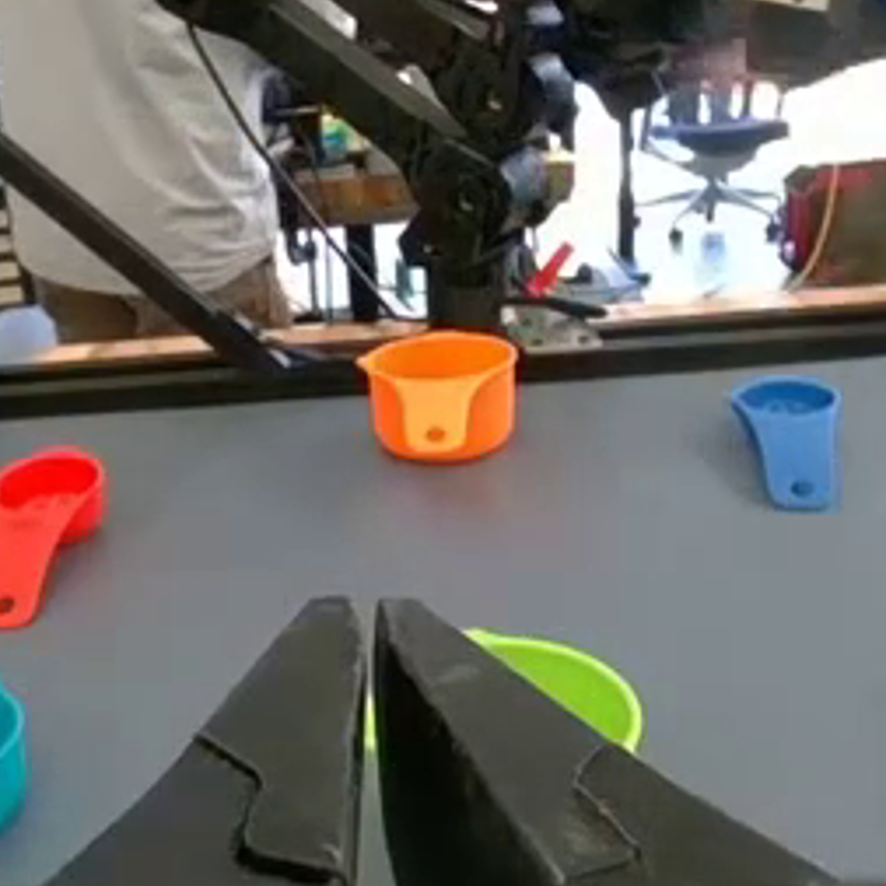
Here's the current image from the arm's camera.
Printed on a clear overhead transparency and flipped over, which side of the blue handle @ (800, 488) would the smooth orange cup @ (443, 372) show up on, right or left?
right
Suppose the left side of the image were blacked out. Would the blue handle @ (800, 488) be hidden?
no
